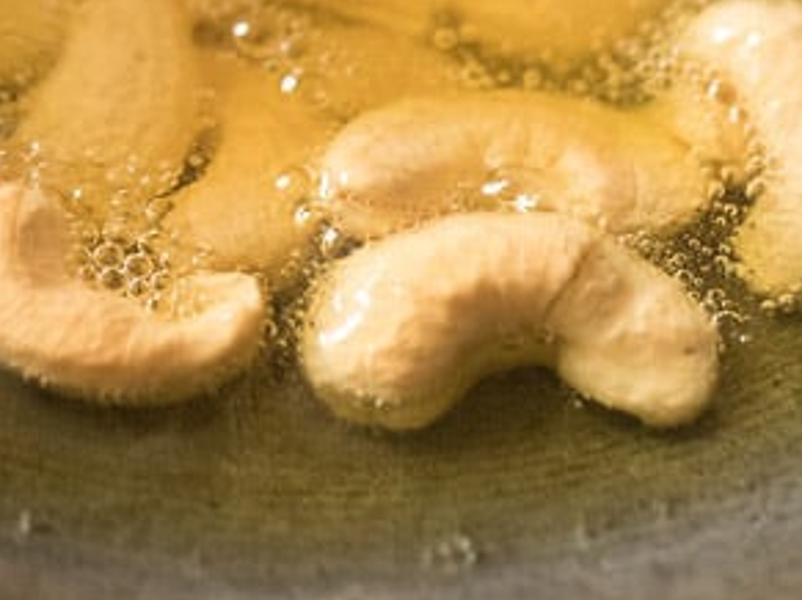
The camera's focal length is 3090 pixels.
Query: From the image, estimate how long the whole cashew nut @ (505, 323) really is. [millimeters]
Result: Roughly 26 mm at its longest.
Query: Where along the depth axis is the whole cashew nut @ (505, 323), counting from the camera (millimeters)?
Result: The camera is 199 mm from the whole cashew nut @ (505, 323).
